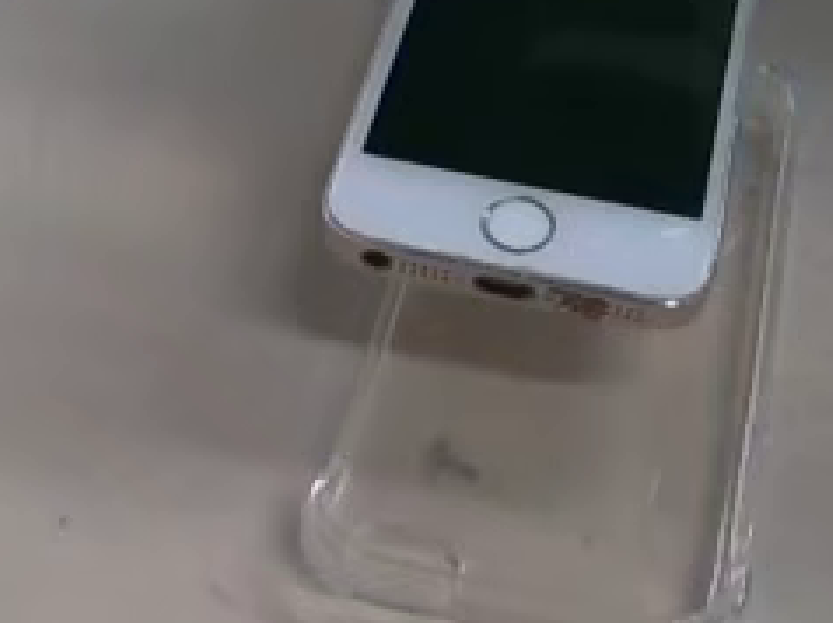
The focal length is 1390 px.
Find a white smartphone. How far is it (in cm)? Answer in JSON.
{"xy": [551, 103], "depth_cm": 20.2}
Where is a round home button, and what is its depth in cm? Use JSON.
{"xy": [519, 225], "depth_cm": 19.0}
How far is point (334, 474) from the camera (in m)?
0.20
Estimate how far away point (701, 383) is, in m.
0.21
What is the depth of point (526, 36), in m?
0.21
